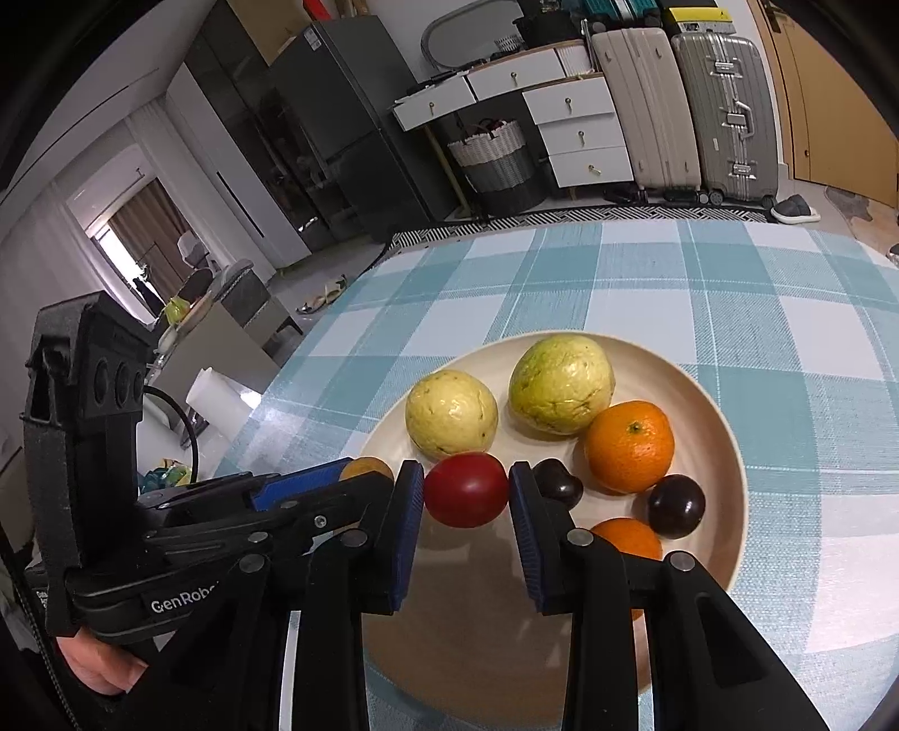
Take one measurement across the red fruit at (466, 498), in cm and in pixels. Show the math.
Physical span ≈ 2.8 cm
Edge pixels: (466, 452), (466, 528)
Span in pixels = 528 - 452 = 76 px
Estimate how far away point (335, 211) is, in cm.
213.6
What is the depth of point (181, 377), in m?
0.835
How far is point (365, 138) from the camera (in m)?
1.421
